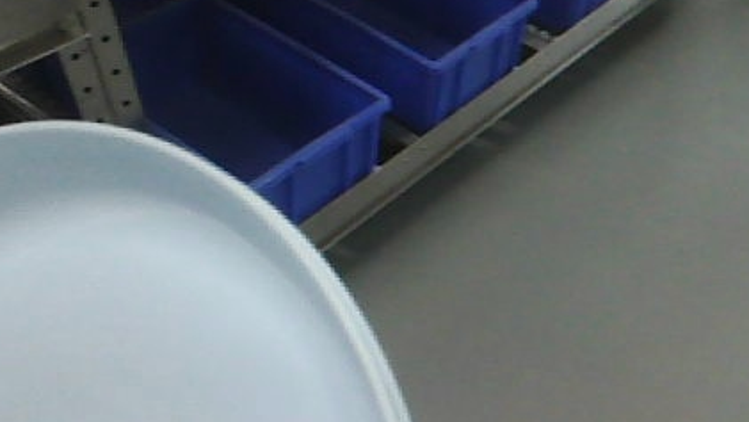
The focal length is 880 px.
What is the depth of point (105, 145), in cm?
18.6
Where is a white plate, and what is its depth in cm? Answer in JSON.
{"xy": [125, 385], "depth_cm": 19.1}
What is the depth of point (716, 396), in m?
1.50
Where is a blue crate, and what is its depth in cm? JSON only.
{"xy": [232, 91], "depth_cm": 177.2}
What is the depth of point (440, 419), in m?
1.49
